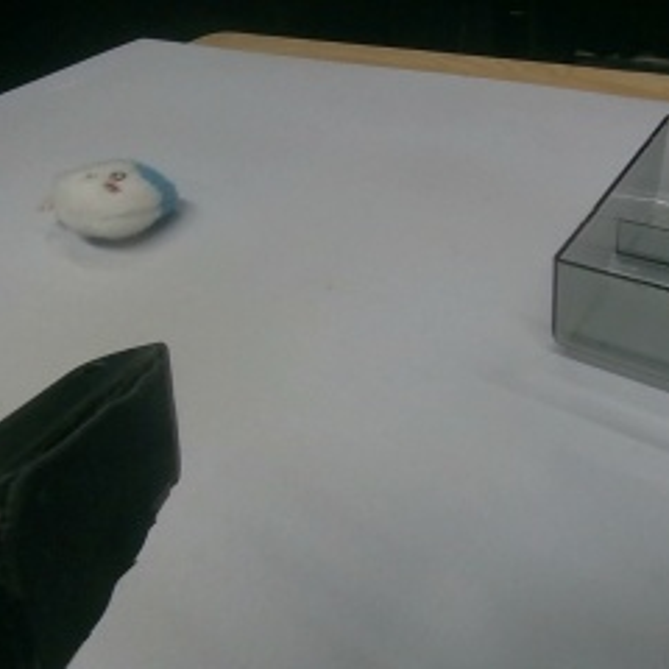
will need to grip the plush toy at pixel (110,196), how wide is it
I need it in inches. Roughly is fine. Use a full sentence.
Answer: The width of the plush toy at pixel (110,196) is 2 in.
